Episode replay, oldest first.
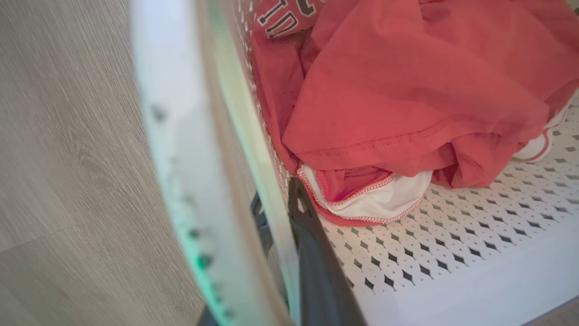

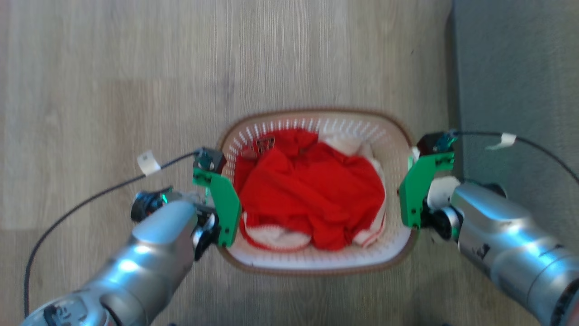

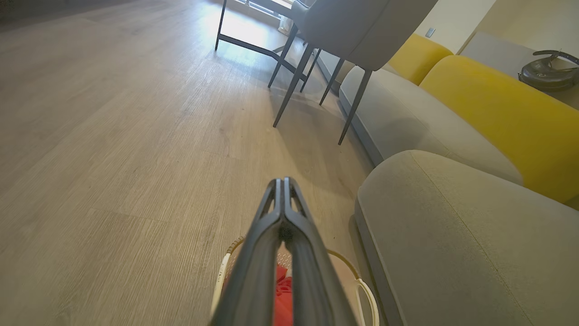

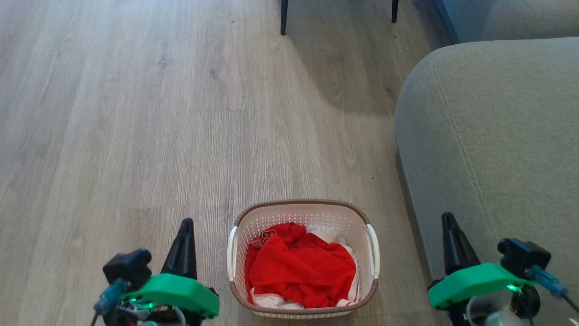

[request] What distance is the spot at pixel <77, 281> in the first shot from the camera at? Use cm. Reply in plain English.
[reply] From the lens, the spot at pixel <77, 281> in the first shot is about 33.8 centimeters away.
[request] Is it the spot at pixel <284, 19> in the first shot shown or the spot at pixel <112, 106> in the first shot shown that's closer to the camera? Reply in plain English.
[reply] In the comparison between the spot at pixel <284, 19> in the first shot shown and the spot at pixel <112, 106> in the first shot shown, the closer to the camera is the spot at pixel <284, 19> in the first shot shown.
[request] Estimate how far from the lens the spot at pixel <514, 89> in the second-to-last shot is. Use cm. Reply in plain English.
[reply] In camera coordinates, the spot at pixel <514, 89> in the second-to-last shot has a depth of 120.8 centimeters.
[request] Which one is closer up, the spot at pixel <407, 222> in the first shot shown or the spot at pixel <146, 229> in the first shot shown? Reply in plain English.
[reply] Out of the spot at pixel <407, 222> in the first shot shown and the spot at pixel <146, 229> in the first shot shown, closest to the camera is the spot at pixel <407, 222> in the first shot shown.
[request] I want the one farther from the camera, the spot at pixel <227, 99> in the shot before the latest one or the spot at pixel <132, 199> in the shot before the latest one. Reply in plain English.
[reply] Of the spot at pixel <227, 99> in the shot before the latest one and the spot at pixel <132, 199> in the shot before the latest one, the one farther from the camera is the spot at pixel <227, 99> in the shot before the latest one.
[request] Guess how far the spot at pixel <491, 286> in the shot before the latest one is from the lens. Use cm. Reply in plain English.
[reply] Measured from the camera, the spot at pixel <491, 286> in the shot before the latest one is 35.8 centimeters away.
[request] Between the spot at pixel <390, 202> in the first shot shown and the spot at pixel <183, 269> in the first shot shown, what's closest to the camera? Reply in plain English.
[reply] In the depth comparison of the spot at pixel <390, 202> in the first shot shown and the spot at pixel <183, 269> in the first shot shown, the closer one is the spot at pixel <390, 202> in the first shot shown.
